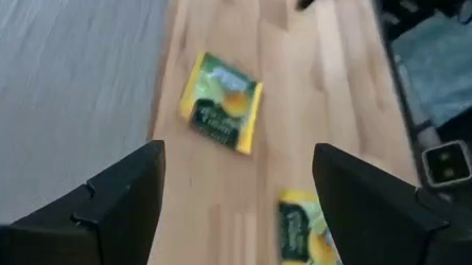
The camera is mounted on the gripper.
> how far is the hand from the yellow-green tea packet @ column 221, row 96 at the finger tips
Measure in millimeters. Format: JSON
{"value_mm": 180}
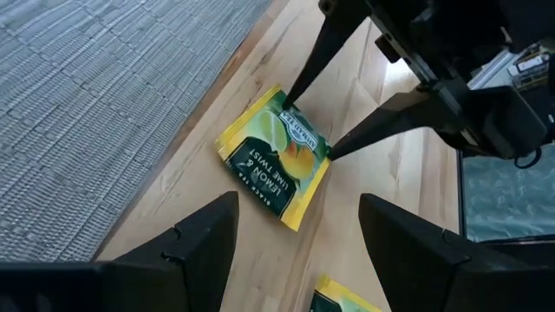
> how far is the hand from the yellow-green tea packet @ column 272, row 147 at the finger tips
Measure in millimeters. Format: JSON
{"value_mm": 68}
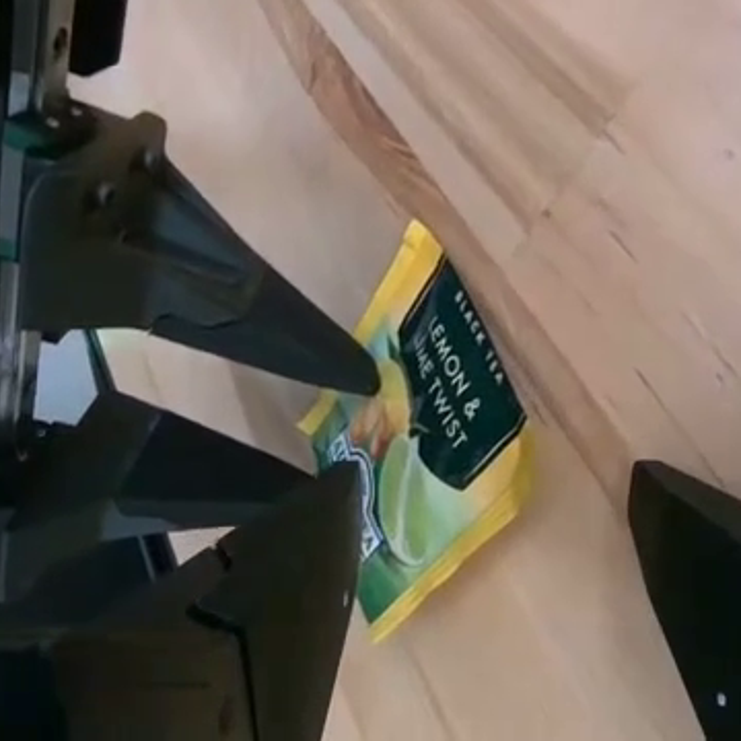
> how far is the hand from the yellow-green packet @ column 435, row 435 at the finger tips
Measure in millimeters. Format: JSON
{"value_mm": 31}
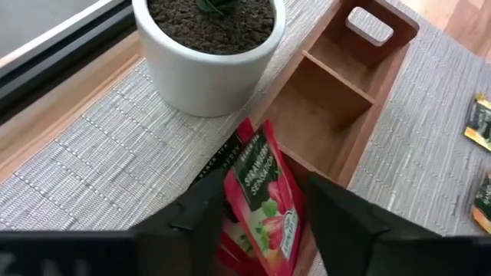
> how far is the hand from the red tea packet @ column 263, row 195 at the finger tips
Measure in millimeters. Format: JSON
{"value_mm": 21}
